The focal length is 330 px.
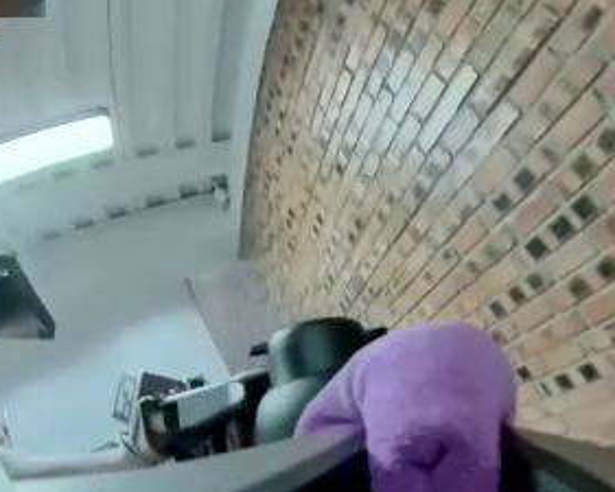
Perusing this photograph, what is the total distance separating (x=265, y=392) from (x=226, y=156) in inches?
85.25

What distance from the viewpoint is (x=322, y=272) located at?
1490 mm

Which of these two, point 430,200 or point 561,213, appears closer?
point 561,213

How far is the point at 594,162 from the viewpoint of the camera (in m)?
0.41

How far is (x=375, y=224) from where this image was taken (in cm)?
103.6

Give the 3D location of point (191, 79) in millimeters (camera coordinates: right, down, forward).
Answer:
(-691, -908, 1837)

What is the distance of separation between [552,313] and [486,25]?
639 millimetres

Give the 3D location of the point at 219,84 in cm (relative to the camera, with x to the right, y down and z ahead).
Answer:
(-55.3, -93.1, 193.3)

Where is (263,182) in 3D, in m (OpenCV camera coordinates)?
(-0.233, -0.328, 1.789)

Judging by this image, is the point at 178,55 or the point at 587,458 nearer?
the point at 587,458

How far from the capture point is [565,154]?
17.90 inches

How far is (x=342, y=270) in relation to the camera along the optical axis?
1326 millimetres

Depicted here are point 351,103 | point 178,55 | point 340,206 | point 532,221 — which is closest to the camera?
point 532,221

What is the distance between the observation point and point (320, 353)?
0.878 feet

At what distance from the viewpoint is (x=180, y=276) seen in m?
2.63

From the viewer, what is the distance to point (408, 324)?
3.451 ft

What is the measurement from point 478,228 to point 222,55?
5.663 ft

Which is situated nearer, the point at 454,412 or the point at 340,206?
the point at 454,412

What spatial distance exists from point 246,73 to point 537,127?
57.59 inches

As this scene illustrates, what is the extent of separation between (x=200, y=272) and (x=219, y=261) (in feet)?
0.59

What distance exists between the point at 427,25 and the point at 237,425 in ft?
2.70

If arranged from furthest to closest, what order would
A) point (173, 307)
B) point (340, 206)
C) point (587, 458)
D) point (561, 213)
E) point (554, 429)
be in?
point (173, 307)
point (340, 206)
point (554, 429)
point (561, 213)
point (587, 458)

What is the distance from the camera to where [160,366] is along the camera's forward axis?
559.7cm
